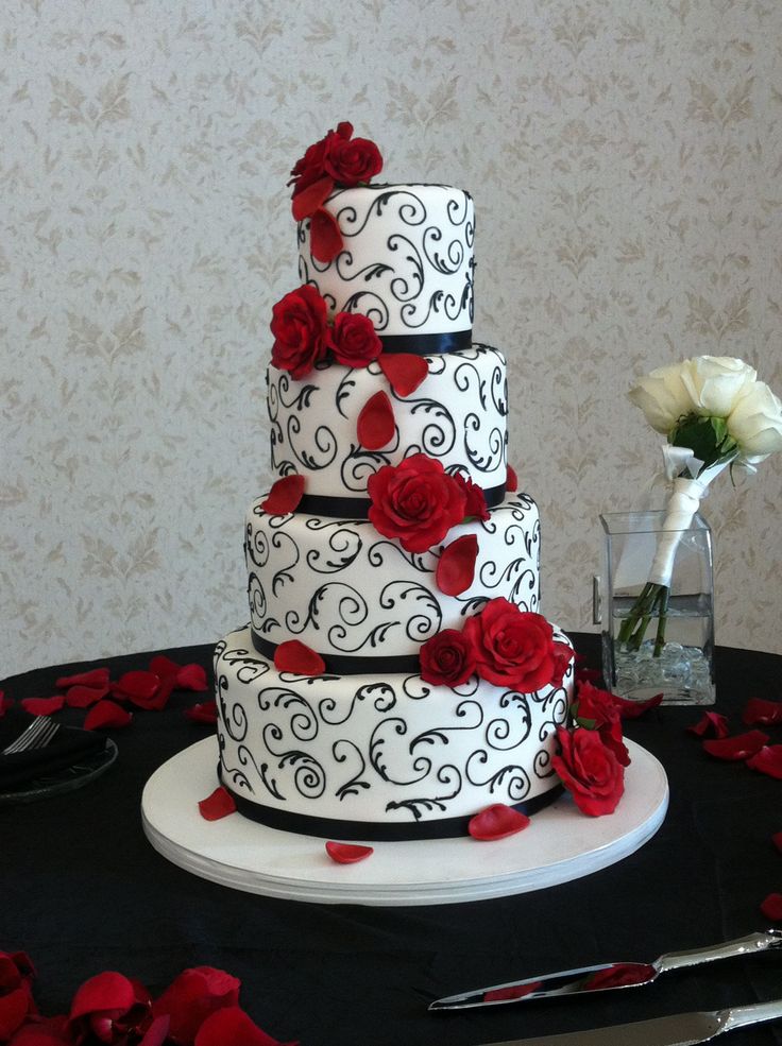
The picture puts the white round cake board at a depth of 5 feet.
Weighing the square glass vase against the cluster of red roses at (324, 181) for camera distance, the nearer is the cluster of red roses.
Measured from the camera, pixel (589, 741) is 5 feet away.
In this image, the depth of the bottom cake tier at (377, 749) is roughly 5 feet.
